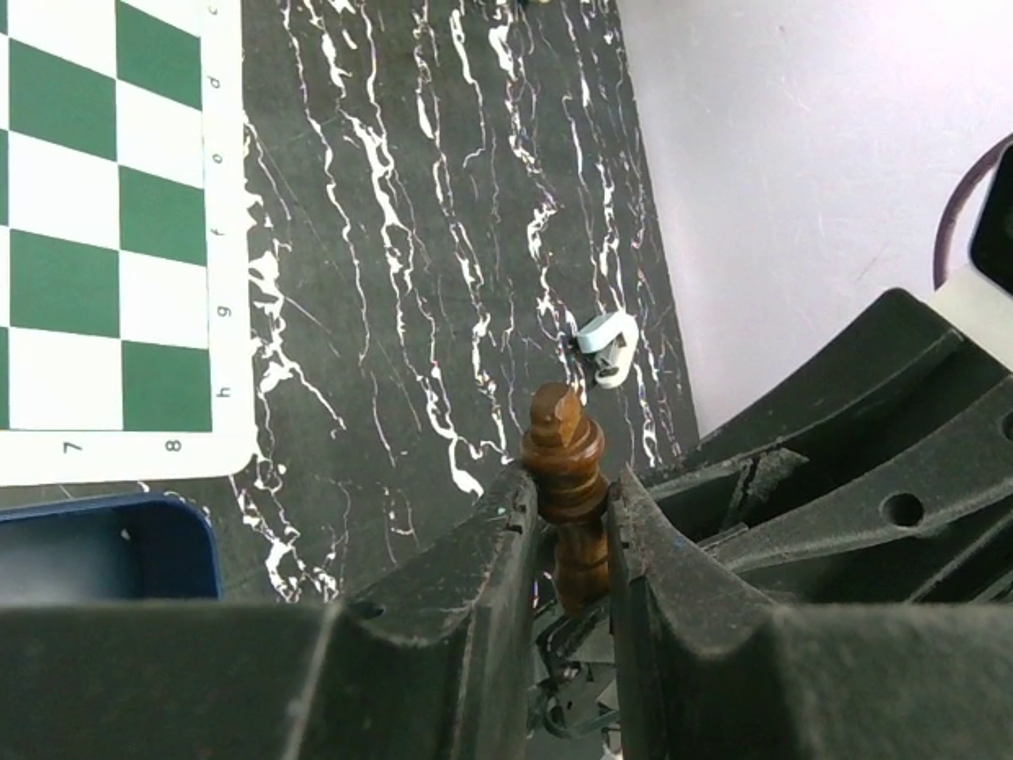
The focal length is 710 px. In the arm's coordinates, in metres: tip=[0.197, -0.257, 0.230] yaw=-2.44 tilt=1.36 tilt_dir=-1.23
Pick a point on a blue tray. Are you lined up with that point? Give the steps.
Blue tray: at (111, 548)
Where the gripper would land if it went straight down: (78, 528)
Error right in the picture ≈ 0.013 m
Error up in the picture ≈ -0.007 m
Picture right, in the arm's axes = (cos(yaw), sin(yaw)) = (cos(-2.44), sin(-2.44)) = (-0.764, -0.645)
Picture up, in the arm's axes = (-sin(yaw), cos(yaw)) = (0.645, -0.764)
Move = error right × picture right + error up × picture up = 0.013 × (-0.764, -0.645) + (-0.007) × (0.645, -0.764) = (-0.014, -0.003) m
New position = tip + move = (0.197, -0.257) + (-0.014, -0.003) = (0.183, -0.260) m
Distance to move = √((-0.014)² + (-0.003)²) = 0.014 m
Lined up (within 0.02 m)? 0.014 < 0.02, so yes
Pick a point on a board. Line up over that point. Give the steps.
Board: at (77, 350)
Where the gripper would land if it went straight down: (78, 528)
Error right in the picture ≈ -0.011 m
Error up in the picture ≈ 0.066 m
Picture right, in the arm's axes = (cos(yaw), sin(yaw)) = (cos(-2.44), sin(-2.44)) = (-0.764, -0.645)
Picture up, in the arm's axes = (-sin(yaw), cos(yaw)) = (0.645, -0.764)
Move = error right × picture right + error up × picture up = -0.011 × (-0.764, -0.645) + 0.066 × (0.645, -0.764) = (0.051, -0.043) m
New position = tip + move = (0.197, -0.257) + (0.051, -0.043) = (0.248, -0.300) m
Distance to move = √(0.051² + (-0.043)²) = 0.067 m
Already lined up (within 0.02 m)? 0.067 ≥ 0.02, so no
